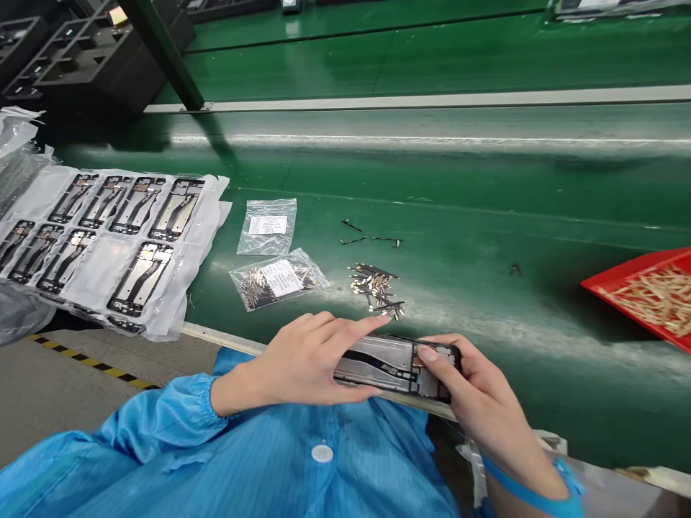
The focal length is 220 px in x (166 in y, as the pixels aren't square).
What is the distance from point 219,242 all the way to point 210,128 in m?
0.475

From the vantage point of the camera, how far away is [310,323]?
26.9 centimetres

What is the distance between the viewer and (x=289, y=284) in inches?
14.35

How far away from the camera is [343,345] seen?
0.767 feet

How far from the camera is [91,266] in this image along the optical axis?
0.297 m

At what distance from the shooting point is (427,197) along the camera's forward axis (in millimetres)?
468

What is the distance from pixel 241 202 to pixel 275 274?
222 mm

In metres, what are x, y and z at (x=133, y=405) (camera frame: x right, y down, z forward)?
(-0.256, 0.249, 0.212)

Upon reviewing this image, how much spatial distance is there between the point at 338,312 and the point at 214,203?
0.340m

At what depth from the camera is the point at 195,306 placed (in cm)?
35.0

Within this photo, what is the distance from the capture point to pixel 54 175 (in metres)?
0.326

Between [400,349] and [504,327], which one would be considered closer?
[400,349]

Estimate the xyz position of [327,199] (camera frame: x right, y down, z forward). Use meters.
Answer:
(-0.034, -0.147, 0.436)

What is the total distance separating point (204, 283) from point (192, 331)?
114 mm

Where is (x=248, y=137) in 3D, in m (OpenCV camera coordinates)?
(-0.222, -0.386, 0.490)

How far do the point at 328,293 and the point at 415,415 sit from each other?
343 mm

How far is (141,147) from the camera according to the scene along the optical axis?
1.719 feet

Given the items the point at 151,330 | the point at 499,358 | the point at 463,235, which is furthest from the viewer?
the point at 463,235

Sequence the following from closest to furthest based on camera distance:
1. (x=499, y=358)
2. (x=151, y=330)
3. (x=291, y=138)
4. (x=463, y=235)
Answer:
(x=151, y=330)
(x=499, y=358)
(x=463, y=235)
(x=291, y=138)

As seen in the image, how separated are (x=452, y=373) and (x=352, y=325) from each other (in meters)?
0.116

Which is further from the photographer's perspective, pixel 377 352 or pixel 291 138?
pixel 291 138

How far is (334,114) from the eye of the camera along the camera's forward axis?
0.529 metres

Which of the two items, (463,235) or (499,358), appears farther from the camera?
(463,235)
